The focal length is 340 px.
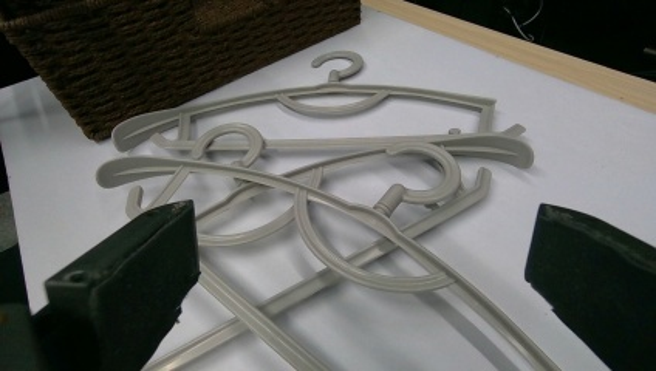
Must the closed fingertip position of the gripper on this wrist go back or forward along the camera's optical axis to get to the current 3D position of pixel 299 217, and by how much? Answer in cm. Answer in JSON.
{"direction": "forward", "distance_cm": 12.6}

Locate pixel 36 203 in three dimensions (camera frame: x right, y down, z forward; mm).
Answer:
(-262, 16, 300)

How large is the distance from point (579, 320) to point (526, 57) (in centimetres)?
45.1

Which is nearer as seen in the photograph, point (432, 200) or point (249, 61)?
point (432, 200)

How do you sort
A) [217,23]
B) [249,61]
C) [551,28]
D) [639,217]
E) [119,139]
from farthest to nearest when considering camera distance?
[551,28], [249,61], [217,23], [119,139], [639,217]

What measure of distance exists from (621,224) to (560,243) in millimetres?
228

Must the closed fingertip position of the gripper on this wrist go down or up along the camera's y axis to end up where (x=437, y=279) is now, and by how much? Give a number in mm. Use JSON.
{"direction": "down", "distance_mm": 51}

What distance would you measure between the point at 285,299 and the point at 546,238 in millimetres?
168

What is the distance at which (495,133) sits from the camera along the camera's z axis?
10.78 inches

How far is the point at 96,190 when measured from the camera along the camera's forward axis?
30.4cm

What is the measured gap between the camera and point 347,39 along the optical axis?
45.6 cm

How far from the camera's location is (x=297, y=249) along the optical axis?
0.25 metres

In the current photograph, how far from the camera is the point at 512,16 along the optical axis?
1.36 m

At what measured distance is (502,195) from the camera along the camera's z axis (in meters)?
0.26

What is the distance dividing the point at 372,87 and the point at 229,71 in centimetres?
16.8

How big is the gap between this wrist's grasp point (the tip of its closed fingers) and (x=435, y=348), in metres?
0.13

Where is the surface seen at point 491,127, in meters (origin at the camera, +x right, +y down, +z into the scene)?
(0.146, -0.052, 0.300)

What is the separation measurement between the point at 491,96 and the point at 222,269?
30.7cm

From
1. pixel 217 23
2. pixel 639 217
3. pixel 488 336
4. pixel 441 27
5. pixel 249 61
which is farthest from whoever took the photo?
pixel 441 27

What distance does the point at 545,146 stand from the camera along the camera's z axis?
294 millimetres

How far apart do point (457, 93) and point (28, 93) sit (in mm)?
528

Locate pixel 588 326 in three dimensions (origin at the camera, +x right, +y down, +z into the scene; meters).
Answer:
(0.055, 0.030, 0.071)

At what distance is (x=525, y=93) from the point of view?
34.5cm

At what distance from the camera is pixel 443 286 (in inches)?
8.13

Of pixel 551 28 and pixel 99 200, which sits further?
pixel 551 28

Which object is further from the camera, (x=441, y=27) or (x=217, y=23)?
(x=441, y=27)

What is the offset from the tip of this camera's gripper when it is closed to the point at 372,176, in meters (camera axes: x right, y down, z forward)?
(0.029, -0.013, 0.174)
